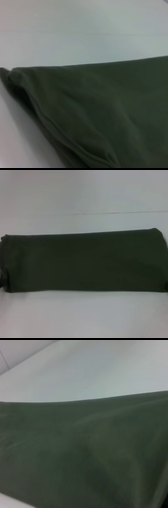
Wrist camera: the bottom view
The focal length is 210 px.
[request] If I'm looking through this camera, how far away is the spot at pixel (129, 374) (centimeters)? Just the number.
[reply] 50.2
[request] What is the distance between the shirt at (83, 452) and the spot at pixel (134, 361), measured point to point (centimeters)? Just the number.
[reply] 35.9
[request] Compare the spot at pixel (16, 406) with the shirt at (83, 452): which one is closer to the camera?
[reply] shirt at (83, 452)
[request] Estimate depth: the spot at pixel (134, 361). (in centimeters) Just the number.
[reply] 56.5
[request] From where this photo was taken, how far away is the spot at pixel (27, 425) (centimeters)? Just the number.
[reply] 44.4
